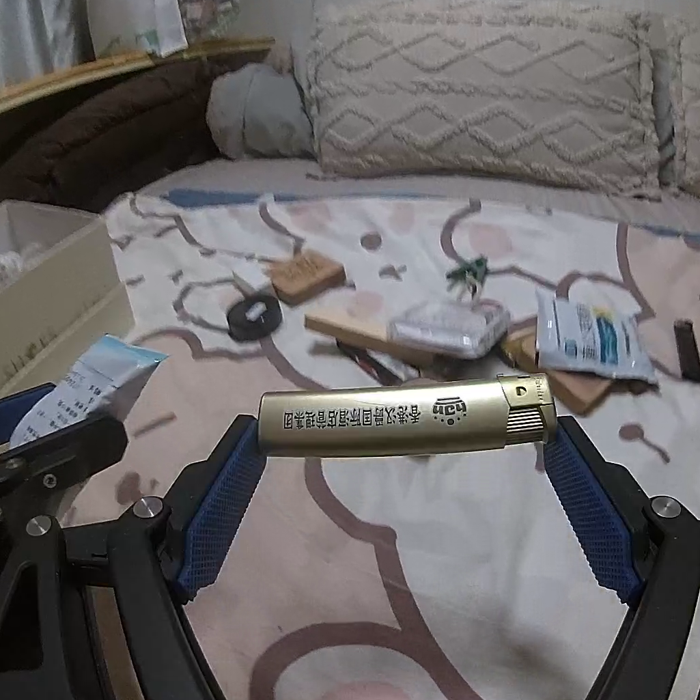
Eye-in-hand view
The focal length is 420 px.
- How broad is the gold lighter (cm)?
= 1.8
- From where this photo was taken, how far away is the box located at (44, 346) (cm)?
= 25.4
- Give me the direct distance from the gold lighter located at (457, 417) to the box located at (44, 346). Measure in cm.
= 34.8
